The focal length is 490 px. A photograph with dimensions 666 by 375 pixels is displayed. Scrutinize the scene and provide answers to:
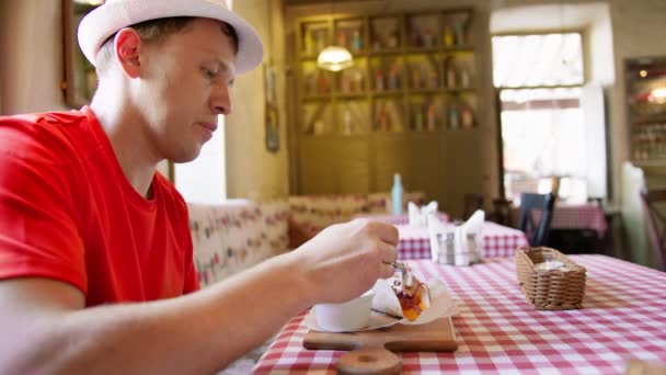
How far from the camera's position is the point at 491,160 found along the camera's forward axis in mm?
6523

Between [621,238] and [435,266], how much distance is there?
18.0ft

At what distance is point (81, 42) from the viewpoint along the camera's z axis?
105cm

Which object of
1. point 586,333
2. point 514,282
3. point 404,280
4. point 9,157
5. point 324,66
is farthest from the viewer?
point 324,66

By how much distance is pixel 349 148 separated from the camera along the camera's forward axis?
6598mm

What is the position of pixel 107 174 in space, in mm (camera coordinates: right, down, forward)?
(-415, -23, 906)

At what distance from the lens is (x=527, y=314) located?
990mm

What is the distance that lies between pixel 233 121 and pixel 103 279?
3.18 meters

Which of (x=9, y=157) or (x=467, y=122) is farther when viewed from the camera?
(x=467, y=122)

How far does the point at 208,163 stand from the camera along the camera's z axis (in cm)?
361

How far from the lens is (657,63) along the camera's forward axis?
6141 millimetres

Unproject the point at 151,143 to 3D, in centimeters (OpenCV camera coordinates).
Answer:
(-37, -9, 99)

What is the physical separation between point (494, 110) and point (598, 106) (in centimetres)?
128

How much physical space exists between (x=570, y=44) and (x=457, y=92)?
181 centimetres

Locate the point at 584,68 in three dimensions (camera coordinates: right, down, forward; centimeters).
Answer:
(346, -164, 677)

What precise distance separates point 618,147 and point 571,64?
54.0 inches

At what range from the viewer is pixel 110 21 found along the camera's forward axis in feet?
3.21

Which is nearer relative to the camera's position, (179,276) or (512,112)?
(179,276)

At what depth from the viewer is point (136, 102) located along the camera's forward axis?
37.8 inches

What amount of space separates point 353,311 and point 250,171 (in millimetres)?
3735

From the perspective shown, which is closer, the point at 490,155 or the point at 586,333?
the point at 586,333

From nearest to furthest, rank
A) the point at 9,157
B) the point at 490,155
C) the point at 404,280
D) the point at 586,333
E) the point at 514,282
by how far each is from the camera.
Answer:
the point at 9,157 < the point at 586,333 < the point at 404,280 < the point at 514,282 < the point at 490,155

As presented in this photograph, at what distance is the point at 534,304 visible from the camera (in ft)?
3.42
